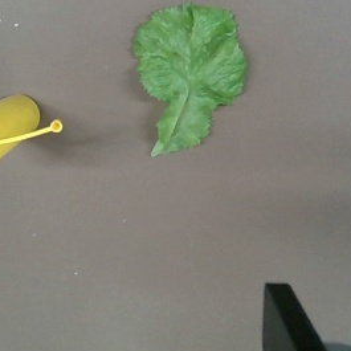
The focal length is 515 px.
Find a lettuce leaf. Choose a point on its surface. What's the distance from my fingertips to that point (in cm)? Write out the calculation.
Where the fingertips would meet: pixel (118, 295), depth ≈ 16.4 cm
Lettuce leaf: pixel (188, 68), depth ≈ 54.0 cm
Forward = object depth - fingertip depth = 54.0 - 16.4 = 37.6 cm
Right of the fingertips ≈ 4.9 cm
Down from the fingertips ≈ -10.2 cm
Straight-line distance = √(forward² + right² + down²) = √(37.6² + 4.9² + (-10.2)²) = 39.3 cm
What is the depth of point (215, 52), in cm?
54.0
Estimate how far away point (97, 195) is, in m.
0.586
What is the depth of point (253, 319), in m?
0.604
